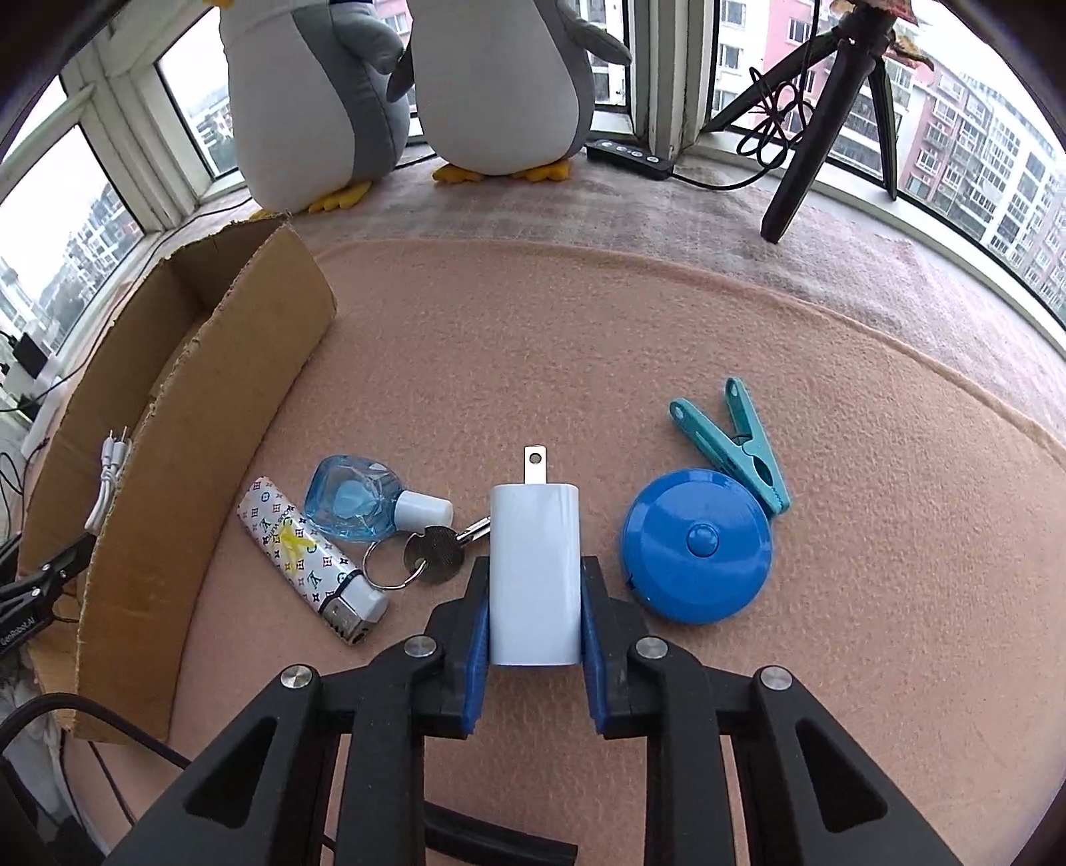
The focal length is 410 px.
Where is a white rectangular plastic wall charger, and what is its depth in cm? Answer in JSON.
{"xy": [534, 542], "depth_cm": 10.0}
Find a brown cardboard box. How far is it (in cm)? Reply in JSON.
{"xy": [201, 356], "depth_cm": 11.4}
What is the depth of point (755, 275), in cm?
18.6
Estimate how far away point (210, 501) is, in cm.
13.7
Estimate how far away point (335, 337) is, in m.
0.190
